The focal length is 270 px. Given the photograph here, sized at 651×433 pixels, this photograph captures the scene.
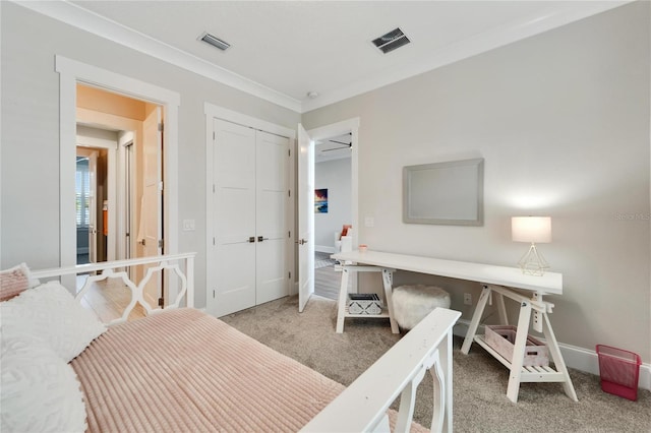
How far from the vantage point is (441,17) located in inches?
84.4

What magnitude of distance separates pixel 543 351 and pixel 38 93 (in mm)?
4006

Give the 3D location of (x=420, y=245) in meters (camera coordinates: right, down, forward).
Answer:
(1.00, 0.30, 2.80)

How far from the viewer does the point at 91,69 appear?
2135 millimetres

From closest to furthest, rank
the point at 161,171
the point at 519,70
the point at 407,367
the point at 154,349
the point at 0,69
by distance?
the point at 407,367, the point at 154,349, the point at 0,69, the point at 519,70, the point at 161,171

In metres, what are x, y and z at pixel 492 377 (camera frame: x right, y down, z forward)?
(1.18, 1.14, 1.89)

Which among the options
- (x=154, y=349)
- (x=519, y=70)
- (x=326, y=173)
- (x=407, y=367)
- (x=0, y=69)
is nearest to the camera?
(x=407, y=367)

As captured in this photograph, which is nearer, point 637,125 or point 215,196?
point 637,125

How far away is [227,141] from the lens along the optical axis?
304 centimetres

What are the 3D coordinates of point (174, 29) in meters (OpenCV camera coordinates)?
(-1.28, -1.59, 2.27)

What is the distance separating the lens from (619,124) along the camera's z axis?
187 centimetres

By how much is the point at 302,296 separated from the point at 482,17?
312 centimetres

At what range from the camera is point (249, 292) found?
3281mm

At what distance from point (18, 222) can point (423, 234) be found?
129 inches

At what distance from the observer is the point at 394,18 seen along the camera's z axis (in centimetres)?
215

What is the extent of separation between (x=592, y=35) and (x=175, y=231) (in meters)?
3.80

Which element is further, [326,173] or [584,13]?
[326,173]

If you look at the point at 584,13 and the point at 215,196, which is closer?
the point at 584,13

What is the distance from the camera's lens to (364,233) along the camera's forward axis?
3236 millimetres

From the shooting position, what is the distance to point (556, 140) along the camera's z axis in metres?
2.09

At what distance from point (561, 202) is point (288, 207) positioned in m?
2.88

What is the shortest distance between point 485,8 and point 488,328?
2.48 metres

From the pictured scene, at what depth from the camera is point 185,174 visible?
272 cm
